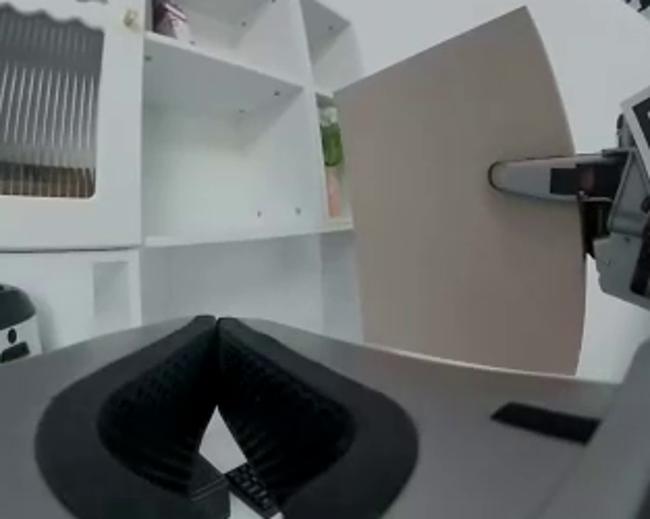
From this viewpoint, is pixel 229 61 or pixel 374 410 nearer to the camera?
pixel 374 410

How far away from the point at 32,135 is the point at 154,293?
0.70 metres

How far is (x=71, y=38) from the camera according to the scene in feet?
0.77

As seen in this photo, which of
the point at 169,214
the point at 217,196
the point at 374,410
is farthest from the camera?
the point at 217,196

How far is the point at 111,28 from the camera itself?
0.27m

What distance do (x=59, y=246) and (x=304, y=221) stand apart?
1.638ft

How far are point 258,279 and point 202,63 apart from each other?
2.247ft

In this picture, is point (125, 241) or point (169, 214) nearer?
point (125, 241)

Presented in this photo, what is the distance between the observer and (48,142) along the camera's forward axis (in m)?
0.24

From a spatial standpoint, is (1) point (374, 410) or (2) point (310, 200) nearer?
(1) point (374, 410)

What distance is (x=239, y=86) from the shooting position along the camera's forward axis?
0.56 metres

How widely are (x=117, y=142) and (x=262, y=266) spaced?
70.8 cm

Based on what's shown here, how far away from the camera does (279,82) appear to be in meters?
0.58

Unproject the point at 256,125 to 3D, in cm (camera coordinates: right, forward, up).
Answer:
(-16.0, 73.0, 33.4)

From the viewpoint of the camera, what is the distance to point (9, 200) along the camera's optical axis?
0.22m

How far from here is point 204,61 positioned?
1.432ft

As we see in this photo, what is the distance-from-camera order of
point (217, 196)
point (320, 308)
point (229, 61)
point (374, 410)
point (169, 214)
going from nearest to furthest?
point (374, 410) → point (229, 61) → point (169, 214) → point (217, 196) → point (320, 308)

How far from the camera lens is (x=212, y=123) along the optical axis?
2.267 ft

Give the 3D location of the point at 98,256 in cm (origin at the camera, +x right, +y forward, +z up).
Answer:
(-26.5, 31.7, -1.1)

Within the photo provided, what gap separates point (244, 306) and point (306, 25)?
893 mm

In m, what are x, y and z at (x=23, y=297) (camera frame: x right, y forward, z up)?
(-1.085, 0.858, -0.233)

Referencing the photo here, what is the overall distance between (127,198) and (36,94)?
176 millimetres

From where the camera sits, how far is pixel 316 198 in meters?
0.67
